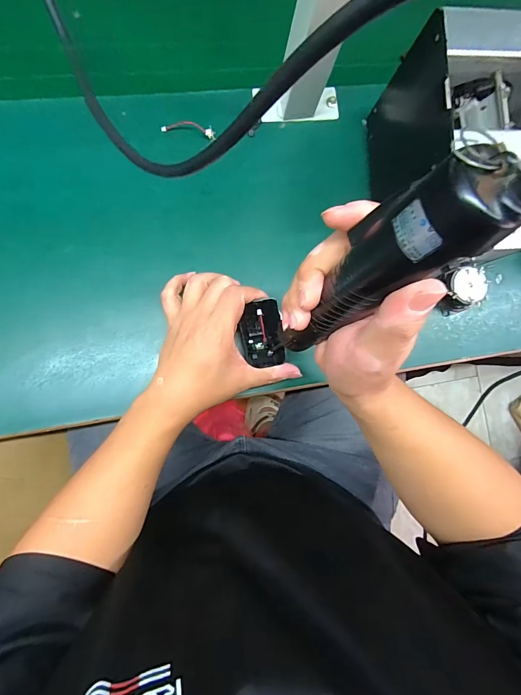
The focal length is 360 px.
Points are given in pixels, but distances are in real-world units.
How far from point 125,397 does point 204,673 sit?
246mm

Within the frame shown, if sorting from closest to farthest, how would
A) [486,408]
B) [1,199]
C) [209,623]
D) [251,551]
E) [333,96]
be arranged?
1. [209,623]
2. [251,551]
3. [1,199]
4. [333,96]
5. [486,408]

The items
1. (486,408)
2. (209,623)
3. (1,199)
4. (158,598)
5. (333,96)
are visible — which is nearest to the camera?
(209,623)

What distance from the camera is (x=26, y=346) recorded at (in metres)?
0.372

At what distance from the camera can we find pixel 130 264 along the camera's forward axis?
15.28 inches

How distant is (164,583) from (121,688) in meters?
0.087

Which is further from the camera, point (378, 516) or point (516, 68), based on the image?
point (378, 516)

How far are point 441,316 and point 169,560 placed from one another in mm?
391

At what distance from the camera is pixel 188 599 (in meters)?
0.270

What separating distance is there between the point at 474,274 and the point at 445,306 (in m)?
0.046

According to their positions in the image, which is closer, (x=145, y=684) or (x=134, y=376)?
(x=145, y=684)

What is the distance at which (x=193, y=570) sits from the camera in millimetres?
302

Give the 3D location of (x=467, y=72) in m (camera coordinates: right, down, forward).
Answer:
(0.178, -0.237, 0.308)

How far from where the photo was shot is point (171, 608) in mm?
262

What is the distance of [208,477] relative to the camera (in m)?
0.468

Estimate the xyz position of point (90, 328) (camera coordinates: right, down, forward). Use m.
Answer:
(-0.179, -0.020, 0.378)

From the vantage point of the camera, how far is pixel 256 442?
52.9 centimetres

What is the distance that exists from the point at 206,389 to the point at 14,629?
0.727 feet

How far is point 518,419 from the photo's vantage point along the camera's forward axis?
117.8 centimetres

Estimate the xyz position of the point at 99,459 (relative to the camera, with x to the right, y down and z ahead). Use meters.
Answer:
(-0.145, 0.101, 0.322)

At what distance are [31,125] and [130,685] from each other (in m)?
0.486

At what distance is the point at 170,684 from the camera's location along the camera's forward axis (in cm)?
20.4

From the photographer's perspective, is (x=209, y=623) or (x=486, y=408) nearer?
(x=209, y=623)
